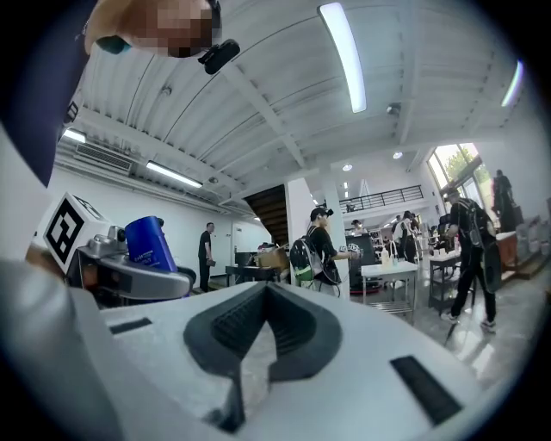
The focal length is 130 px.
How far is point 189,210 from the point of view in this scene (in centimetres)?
343.7

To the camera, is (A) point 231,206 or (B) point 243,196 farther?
(A) point 231,206

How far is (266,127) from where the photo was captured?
1.677 meters

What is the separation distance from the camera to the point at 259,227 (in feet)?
19.319

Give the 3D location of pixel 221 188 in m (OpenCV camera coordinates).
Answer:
(-1.267, -0.828, 3.289)

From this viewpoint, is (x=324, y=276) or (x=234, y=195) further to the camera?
(x=234, y=195)

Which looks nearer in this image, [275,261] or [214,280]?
[275,261]

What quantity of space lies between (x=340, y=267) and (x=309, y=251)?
983 mm

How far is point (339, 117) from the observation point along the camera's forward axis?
144.6cm

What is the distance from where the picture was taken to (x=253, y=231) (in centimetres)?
564.0

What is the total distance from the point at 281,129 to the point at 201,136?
1257mm

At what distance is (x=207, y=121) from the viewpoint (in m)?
1.474

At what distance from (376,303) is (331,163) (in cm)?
234.2

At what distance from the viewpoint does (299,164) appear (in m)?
2.265

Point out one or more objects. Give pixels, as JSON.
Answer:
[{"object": "bottle", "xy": [151, 244]}]

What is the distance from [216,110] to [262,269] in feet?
7.875

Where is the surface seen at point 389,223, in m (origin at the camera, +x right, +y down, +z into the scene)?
(6.137, 0.216, 5.225)

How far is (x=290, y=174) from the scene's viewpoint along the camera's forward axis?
2.518m
